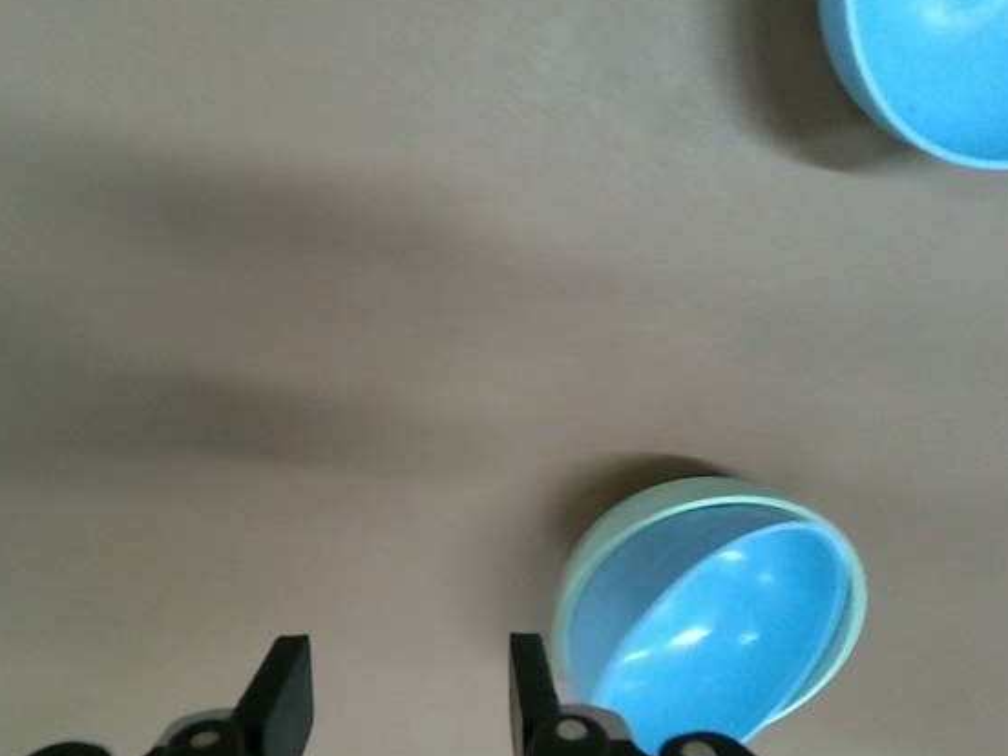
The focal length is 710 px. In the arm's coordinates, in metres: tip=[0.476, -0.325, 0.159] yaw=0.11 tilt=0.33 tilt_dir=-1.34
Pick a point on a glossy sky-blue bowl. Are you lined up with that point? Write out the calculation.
Glossy sky-blue bowl: at (930, 35)
Where the gripper would land: (415, 393)
Gap right in the picture: about 0.196 m
Gap up in the picture: about 0.140 m
Picture right, in the arm's axes = (cos(yaw), sin(yaw)) = (cos(0.11), sin(0.11)) = (0.994, 0.110)
Picture up, in the arm's axes = (-sin(yaw), cos(yaw)) = (-0.110, 0.994)
Move = gap right * picture right + gap up * picture up = 0.196 * (0.994, 0.110) + 0.140 * (-0.110, 0.994) = (0.179, 0.161) m
Target = tip + move = (0.476, -0.325) + (0.179, 0.161) = (0.655, -0.164) m
Length of the move = sqrt(0.179^2 + 0.161^2) = 0.241 m
Lined up (within 0.02 m)? 0.241 >= 0.02, so no
